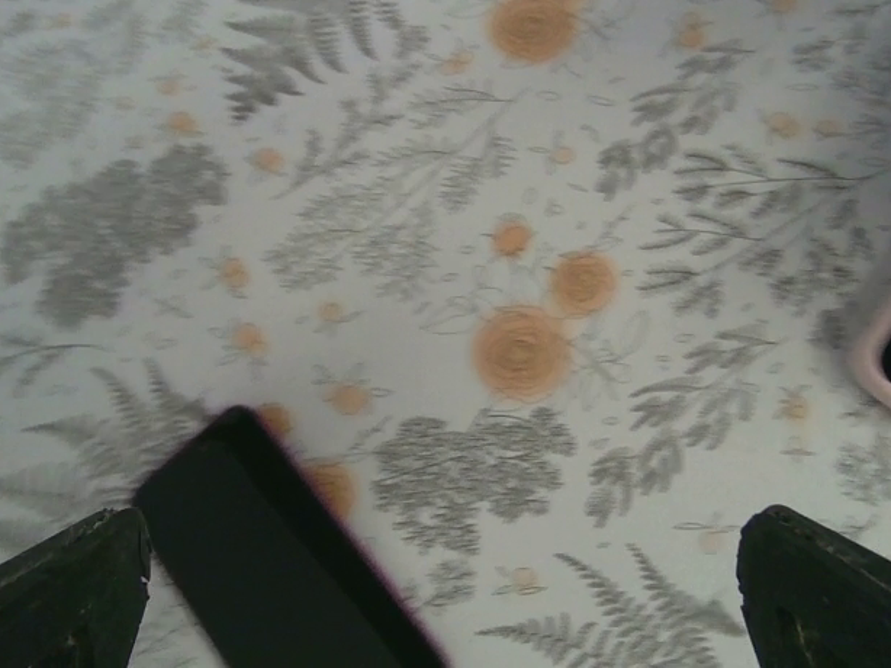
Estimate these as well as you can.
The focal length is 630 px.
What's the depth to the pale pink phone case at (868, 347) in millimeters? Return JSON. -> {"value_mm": 245}
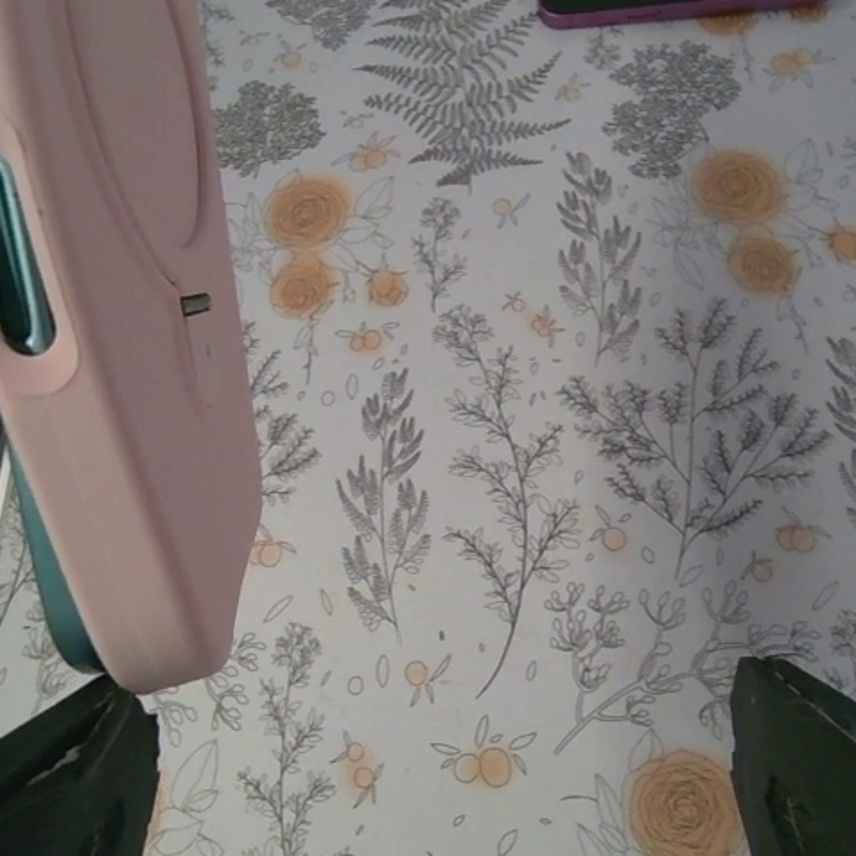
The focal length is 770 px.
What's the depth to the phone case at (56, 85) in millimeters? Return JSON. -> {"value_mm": 75}
